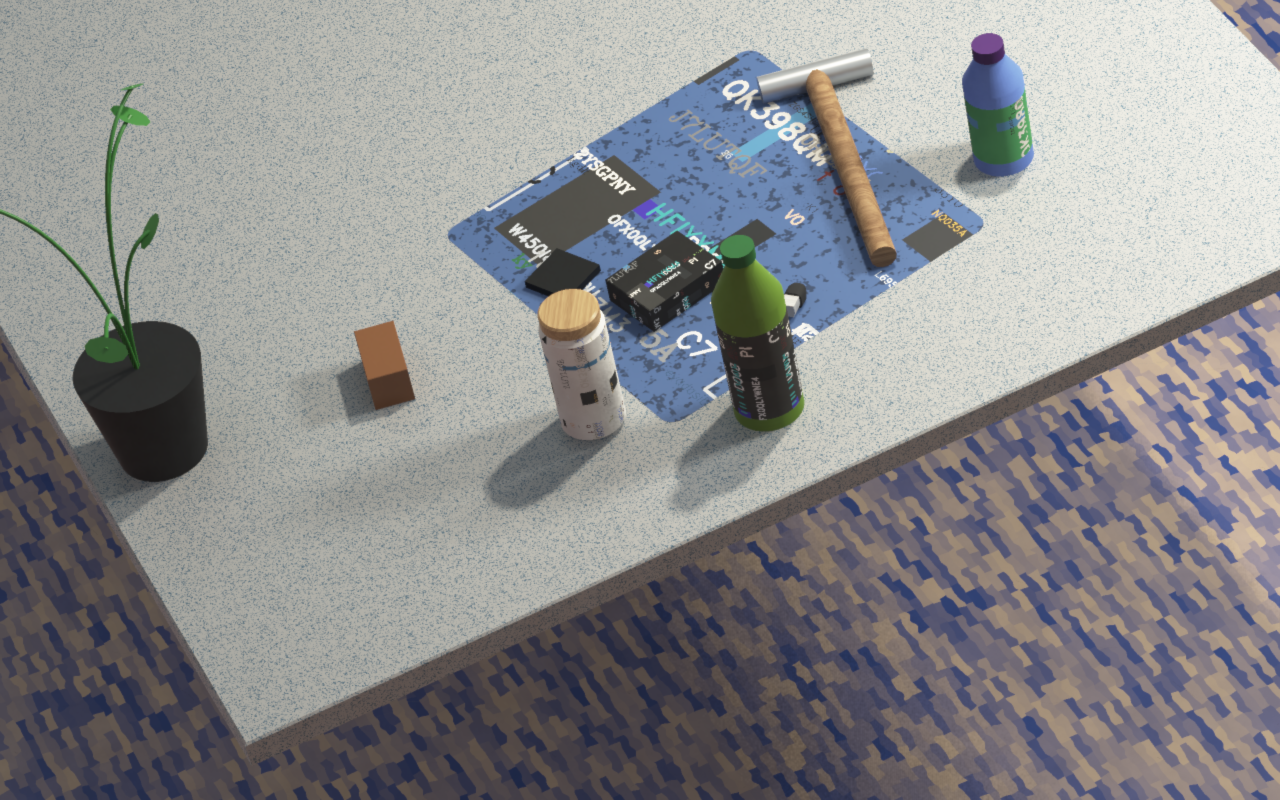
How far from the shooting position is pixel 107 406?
4.314 m

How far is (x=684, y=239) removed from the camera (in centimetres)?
446.7

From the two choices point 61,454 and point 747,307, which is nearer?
point 747,307

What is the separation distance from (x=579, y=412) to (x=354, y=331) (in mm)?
257

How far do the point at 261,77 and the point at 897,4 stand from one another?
2.091ft

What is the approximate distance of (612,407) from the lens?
4314 mm

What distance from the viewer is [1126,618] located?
5.130m

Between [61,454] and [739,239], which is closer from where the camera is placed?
[739,239]

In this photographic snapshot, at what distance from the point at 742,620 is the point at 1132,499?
44.8cm

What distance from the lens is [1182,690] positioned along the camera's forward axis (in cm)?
504.4

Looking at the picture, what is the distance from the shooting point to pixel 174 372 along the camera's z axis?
4.332 metres

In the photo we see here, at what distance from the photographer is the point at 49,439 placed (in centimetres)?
560.8

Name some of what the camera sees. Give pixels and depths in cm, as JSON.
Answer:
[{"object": "block", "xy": [384, 365], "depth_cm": 439.4}, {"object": "tile", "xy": [562, 273], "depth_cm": 449.1}]

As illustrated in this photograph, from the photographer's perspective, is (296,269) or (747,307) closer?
(747,307)

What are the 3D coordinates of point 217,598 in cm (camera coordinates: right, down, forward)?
(-37.5, 17.6, 426.9)

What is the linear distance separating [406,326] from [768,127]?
1.343ft

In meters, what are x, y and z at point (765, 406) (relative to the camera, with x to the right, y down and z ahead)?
(0.112, 0.006, 4.286)

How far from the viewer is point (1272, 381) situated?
535.0 cm
